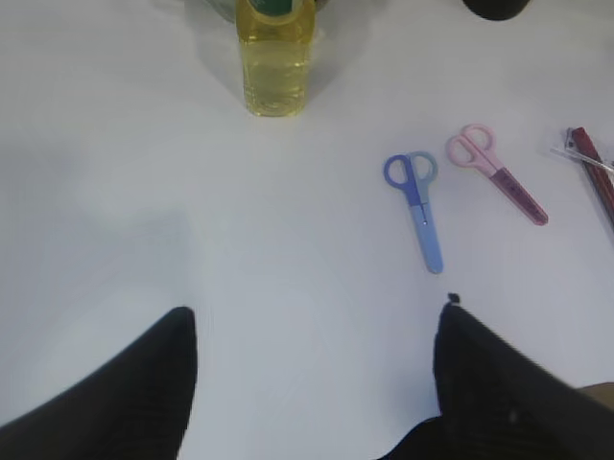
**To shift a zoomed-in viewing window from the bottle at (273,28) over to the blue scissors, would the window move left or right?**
Right.

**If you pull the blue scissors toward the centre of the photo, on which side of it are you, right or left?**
Left.

